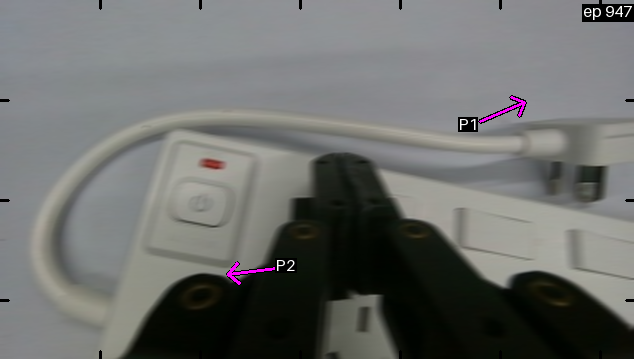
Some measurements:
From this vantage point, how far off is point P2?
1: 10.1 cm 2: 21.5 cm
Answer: 1
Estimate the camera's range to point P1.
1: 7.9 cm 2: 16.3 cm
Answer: 2
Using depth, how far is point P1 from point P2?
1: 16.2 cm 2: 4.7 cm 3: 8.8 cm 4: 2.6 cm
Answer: 1
